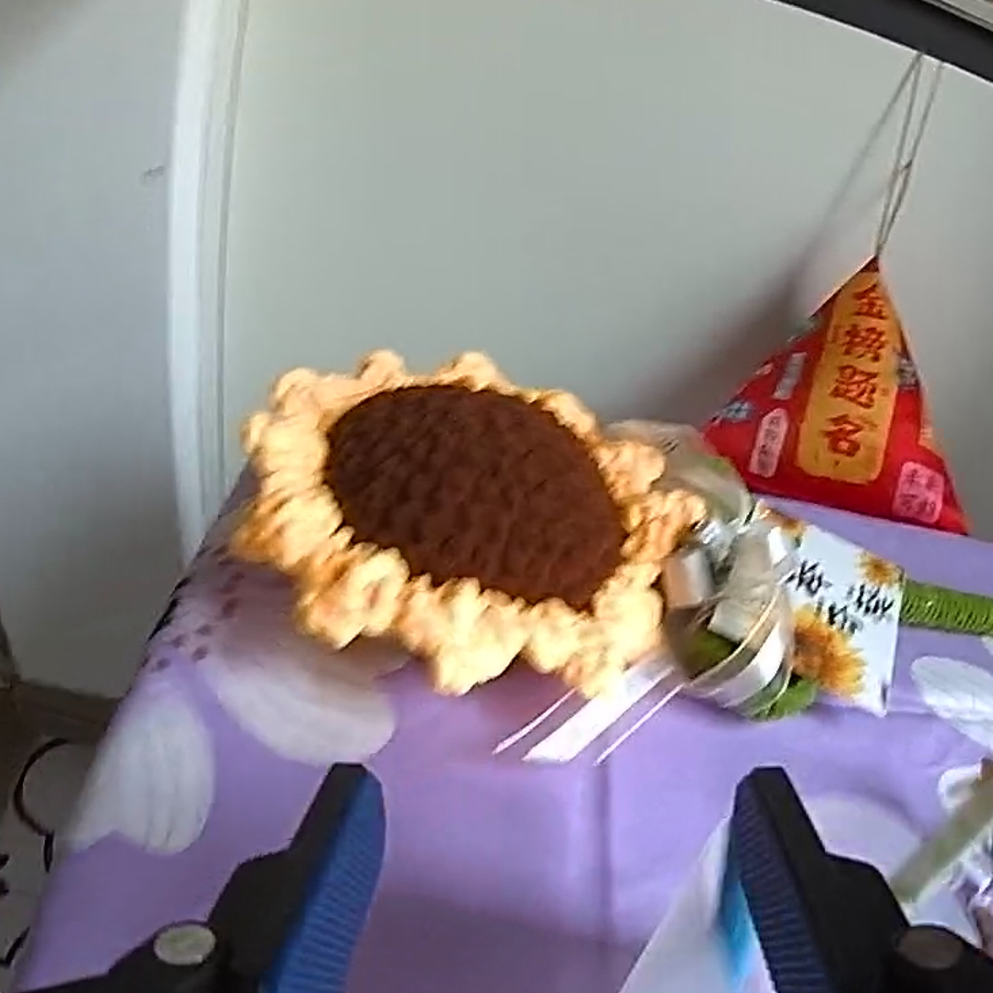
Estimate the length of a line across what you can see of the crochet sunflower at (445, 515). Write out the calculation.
Real size: about 19.7 cm
Opposite edges: (244, 436), (662, 602)
Size in pixels = sqrt((662 - 244)^2 + (602 - 436)^2) = 450 px
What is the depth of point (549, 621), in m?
0.319
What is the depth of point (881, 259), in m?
0.614
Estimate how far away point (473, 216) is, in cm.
58.4
